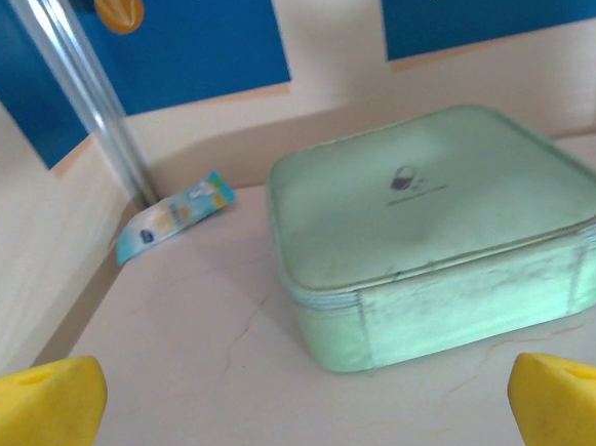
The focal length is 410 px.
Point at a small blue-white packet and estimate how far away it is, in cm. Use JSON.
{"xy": [181, 210], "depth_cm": 55.4}
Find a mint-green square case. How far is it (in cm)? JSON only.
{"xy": [440, 231], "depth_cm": 29.6}
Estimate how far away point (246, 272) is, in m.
0.448
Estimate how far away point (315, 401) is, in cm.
30.8
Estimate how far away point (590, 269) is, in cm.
28.2
